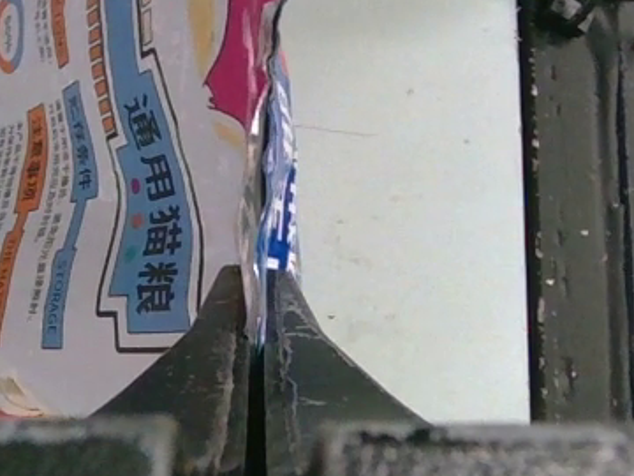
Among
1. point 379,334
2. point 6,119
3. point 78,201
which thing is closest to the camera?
point 78,201

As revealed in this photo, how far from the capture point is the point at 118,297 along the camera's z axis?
0.565 ft

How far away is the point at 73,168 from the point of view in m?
0.196

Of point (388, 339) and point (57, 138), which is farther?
point (388, 339)

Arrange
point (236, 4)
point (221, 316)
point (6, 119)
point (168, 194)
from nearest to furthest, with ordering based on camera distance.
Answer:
point (221, 316)
point (236, 4)
point (168, 194)
point (6, 119)

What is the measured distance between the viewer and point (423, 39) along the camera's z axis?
45.8 cm

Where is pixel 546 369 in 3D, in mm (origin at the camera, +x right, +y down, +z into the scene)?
(132, 75, 450)

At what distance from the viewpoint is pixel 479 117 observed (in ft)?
1.513

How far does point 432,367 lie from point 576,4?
241mm

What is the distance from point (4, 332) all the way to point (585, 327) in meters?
0.352

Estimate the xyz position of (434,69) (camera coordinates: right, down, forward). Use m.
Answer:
(0.070, -0.102, 0.458)

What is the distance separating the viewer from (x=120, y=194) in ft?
0.588

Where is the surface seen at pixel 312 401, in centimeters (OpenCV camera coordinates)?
(-0.1, 1.8, 8.5)

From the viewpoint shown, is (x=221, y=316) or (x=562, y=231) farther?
(x=562, y=231)

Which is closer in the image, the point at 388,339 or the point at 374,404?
the point at 374,404

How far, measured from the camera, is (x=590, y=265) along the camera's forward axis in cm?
46.4

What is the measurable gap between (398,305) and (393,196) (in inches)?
2.47

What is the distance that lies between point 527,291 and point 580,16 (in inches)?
6.73

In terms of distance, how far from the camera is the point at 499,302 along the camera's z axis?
1.478ft

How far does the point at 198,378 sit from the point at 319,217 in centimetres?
34.0

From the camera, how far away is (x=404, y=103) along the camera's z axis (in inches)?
17.73

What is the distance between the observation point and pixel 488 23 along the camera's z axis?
0.470m

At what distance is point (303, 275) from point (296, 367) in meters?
0.329
